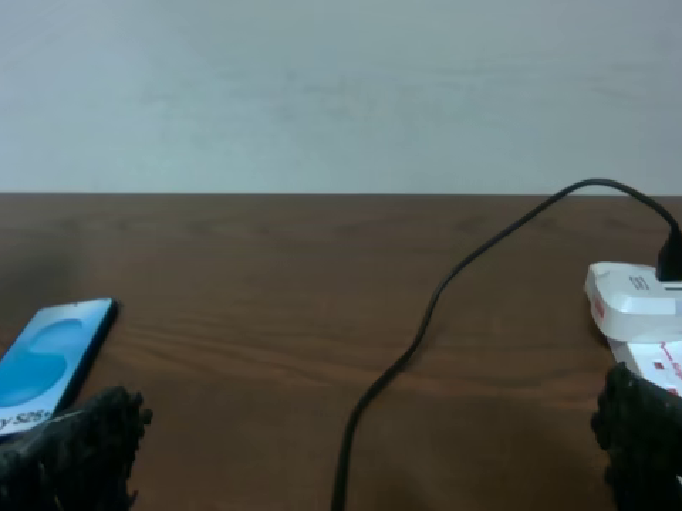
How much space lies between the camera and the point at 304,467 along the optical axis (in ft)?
0.903

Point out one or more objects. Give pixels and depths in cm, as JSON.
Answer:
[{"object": "charger", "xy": [650, 300], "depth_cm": 29.8}, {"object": "phone", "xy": [31, 372], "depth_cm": 35.9}, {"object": "socket", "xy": [679, 341], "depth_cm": 29.9}]

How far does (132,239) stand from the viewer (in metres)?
0.569

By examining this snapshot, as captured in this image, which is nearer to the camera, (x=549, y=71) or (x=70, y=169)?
(x=549, y=71)

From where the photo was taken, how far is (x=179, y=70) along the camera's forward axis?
59.7 centimetres

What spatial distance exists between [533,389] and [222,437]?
208 mm

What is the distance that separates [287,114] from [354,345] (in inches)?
13.95

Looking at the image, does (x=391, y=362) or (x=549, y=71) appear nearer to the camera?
(x=391, y=362)

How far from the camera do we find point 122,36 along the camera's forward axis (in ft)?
1.937

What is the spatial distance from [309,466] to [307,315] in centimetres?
14.8

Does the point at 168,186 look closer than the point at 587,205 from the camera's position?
No

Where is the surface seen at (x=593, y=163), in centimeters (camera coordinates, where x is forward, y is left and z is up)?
(55.3, -31.0, 11.3)

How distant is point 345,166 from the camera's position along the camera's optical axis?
61.7 centimetres

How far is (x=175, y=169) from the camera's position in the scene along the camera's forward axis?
67.2 centimetres

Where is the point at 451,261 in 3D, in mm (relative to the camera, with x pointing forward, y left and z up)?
(455, -110, -6)

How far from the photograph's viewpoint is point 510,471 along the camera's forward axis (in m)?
0.258

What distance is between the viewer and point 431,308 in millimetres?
391

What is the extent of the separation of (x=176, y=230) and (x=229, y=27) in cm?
25.5
